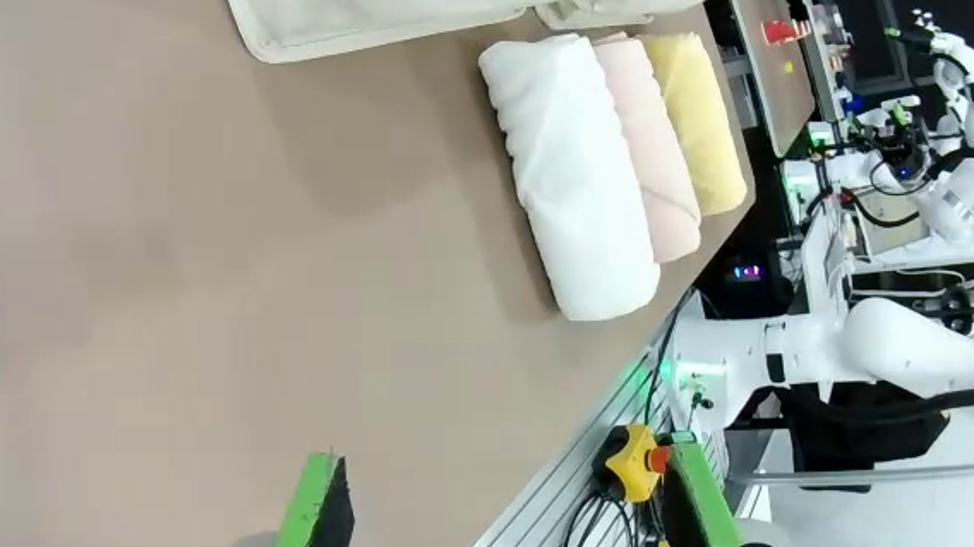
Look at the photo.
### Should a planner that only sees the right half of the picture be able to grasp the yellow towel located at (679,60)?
yes

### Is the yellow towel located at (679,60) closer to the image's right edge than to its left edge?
yes

